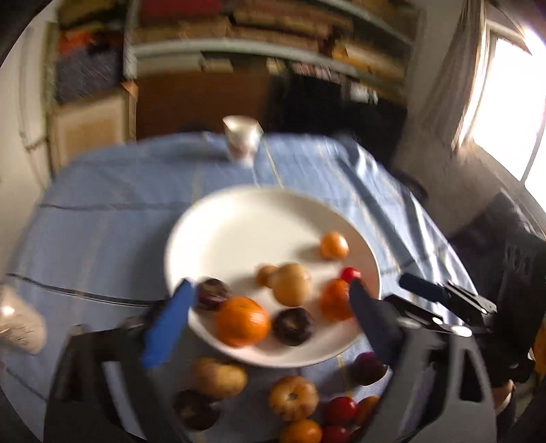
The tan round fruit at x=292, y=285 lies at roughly 7.9 in from the camera.
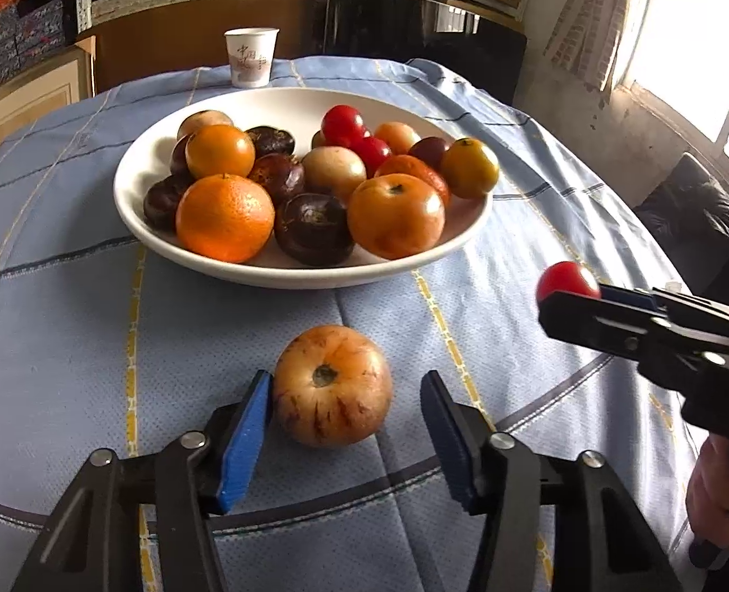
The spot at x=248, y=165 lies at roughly 6.3 in from the camera.
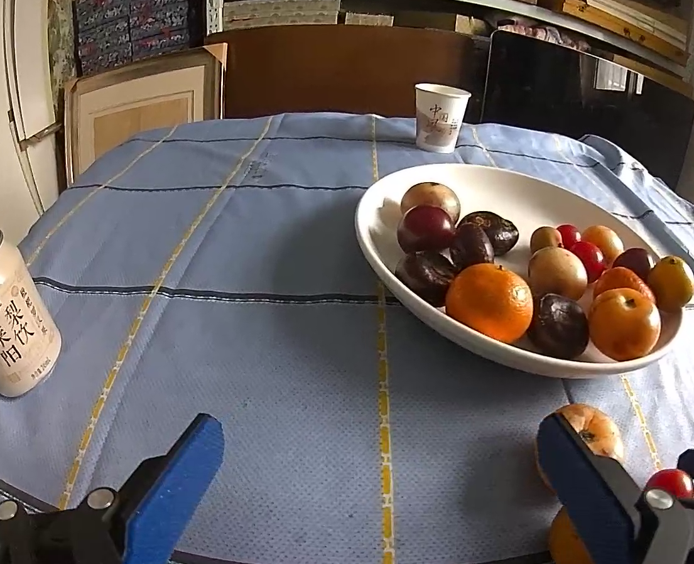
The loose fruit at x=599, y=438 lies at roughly 5.2 in from the camera.
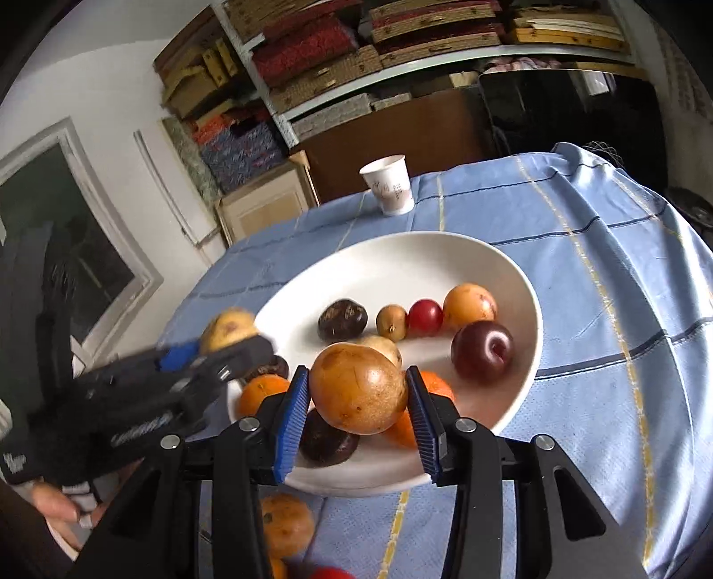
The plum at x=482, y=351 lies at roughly 5.6 in from the camera.
